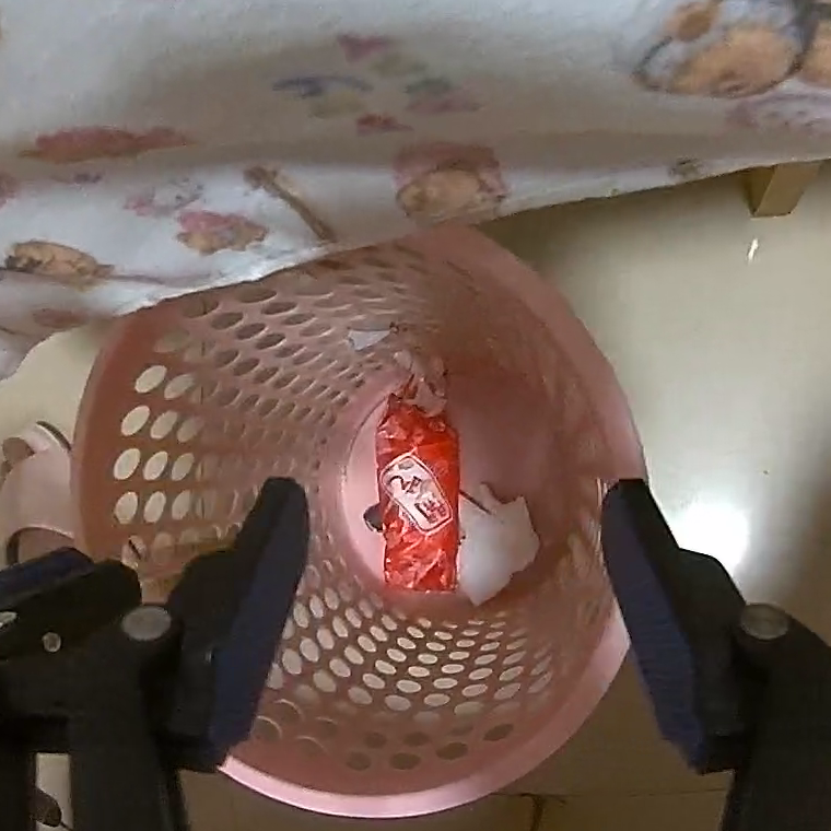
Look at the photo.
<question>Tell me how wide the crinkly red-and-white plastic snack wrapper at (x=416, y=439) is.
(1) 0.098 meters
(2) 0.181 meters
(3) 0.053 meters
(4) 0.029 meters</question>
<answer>3</answer>
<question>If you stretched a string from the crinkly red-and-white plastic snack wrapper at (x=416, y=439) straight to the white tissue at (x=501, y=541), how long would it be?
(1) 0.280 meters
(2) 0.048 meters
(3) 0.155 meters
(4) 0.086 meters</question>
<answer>4</answer>
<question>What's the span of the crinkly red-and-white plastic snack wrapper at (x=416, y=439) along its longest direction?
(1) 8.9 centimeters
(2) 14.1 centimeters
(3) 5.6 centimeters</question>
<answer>2</answer>
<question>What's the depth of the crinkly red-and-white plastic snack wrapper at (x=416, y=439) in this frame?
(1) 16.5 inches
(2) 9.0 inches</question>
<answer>1</answer>
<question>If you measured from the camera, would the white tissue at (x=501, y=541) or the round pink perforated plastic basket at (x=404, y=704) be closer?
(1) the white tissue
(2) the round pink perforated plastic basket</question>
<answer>2</answer>
